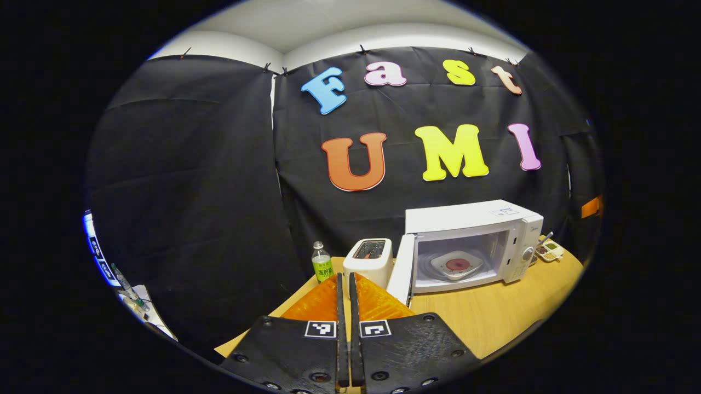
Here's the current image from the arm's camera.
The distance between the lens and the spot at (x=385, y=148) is 74.3 centimetres.
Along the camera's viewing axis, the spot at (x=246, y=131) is 63.1 centimetres out.
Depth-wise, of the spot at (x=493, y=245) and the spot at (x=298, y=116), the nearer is the spot at (x=493, y=245).
